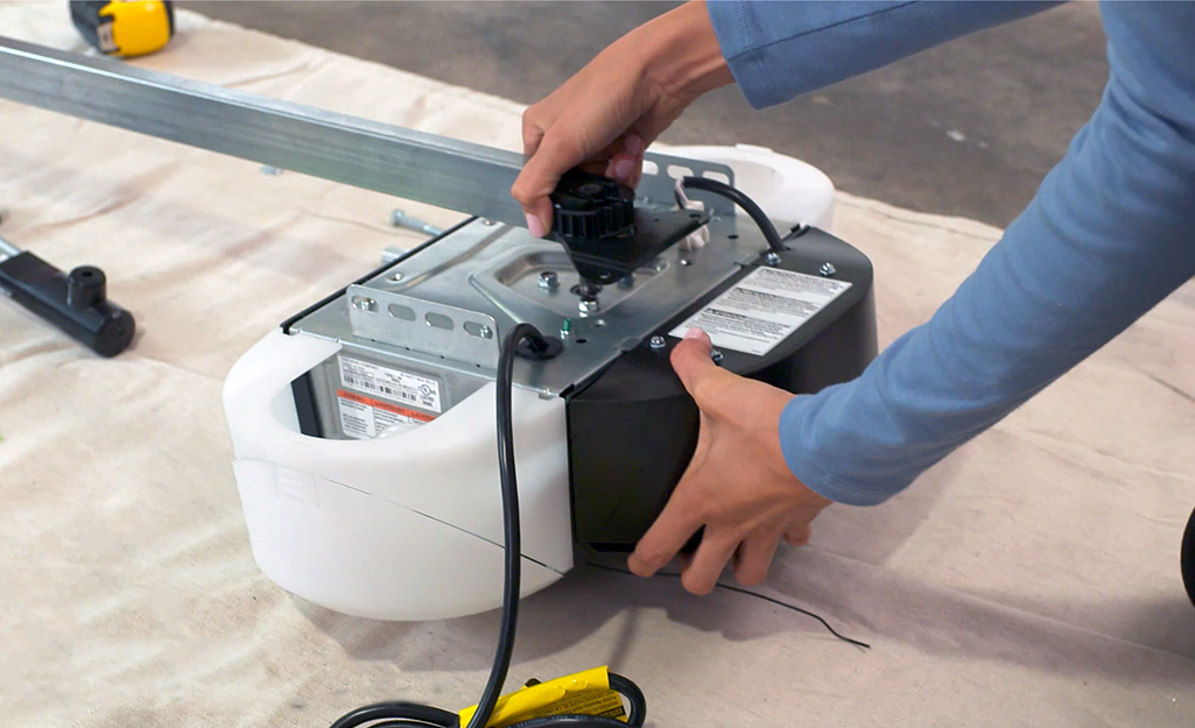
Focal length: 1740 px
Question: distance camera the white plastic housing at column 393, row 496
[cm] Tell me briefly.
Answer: 106.3 cm from the camera.

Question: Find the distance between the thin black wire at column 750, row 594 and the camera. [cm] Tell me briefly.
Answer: Estimated at 120.1 cm.

